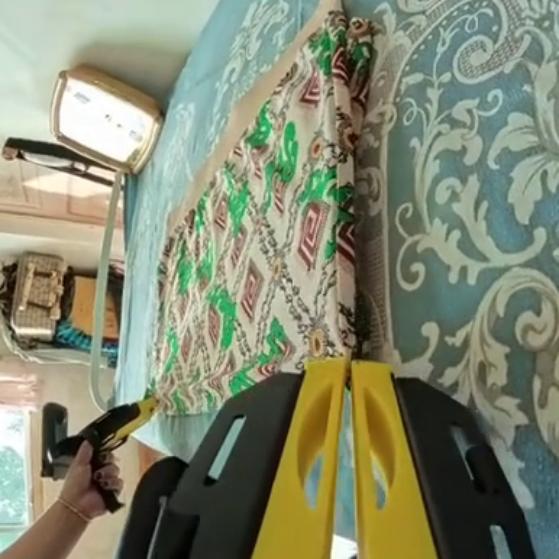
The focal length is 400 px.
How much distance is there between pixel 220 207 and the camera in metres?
0.584

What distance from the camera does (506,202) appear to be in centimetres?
17.6

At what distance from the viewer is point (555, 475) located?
11.7 centimetres

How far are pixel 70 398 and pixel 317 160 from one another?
12.881ft

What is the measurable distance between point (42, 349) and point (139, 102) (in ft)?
8.100

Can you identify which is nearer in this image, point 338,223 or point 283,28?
point 338,223

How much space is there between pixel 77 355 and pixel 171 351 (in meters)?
2.891

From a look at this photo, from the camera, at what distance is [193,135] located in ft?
3.091

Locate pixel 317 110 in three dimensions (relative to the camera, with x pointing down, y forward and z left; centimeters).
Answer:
(-15.0, 34.9, -3.0)

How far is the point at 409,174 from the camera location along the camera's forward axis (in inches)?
9.70

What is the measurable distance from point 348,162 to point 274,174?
14.2cm

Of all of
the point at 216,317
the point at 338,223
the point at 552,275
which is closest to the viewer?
the point at 552,275

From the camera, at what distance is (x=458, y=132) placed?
8.52 inches

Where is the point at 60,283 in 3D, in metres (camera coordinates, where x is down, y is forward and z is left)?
(-0.038, 2.974, 1.705)

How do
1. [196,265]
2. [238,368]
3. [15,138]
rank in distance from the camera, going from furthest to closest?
1. [15,138]
2. [196,265]
3. [238,368]

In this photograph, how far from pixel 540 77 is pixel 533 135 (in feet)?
0.116

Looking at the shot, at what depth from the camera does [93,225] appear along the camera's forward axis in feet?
9.316

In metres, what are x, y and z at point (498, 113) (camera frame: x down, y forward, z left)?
(-0.095, 0.192, -0.112)

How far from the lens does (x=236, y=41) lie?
771mm

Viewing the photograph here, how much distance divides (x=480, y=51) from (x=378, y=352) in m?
0.196

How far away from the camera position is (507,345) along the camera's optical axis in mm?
156

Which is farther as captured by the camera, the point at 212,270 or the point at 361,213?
the point at 212,270

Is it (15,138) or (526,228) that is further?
(15,138)
